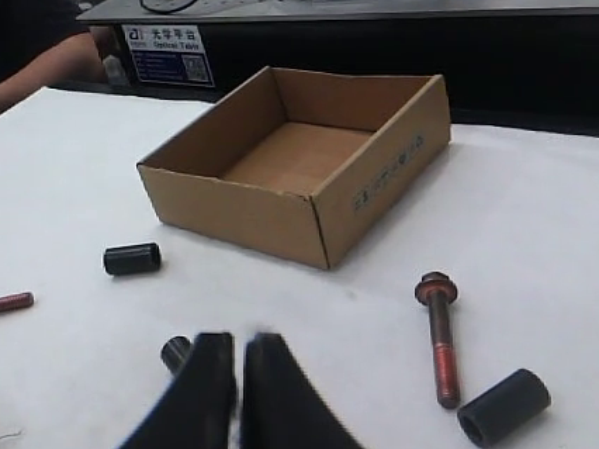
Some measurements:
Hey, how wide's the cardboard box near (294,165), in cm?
About 17.9 cm.

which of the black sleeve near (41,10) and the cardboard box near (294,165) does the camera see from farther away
The black sleeve.

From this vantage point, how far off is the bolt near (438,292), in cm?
About 33.7 cm.

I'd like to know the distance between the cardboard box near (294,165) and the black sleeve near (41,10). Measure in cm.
About 54.1 cm.

